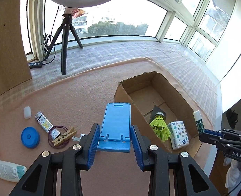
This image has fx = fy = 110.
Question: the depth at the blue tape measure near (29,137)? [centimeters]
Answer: 16.7 centimeters, roughly.

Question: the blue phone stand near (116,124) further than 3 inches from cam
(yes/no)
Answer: yes

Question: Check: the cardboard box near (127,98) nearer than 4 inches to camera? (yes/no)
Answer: no

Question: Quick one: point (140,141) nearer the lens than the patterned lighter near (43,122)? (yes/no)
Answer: yes

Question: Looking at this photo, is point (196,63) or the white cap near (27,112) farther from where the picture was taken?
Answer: Farther: point (196,63)

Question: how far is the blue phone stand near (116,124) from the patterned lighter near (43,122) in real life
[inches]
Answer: Around 7.6 inches, point to point.

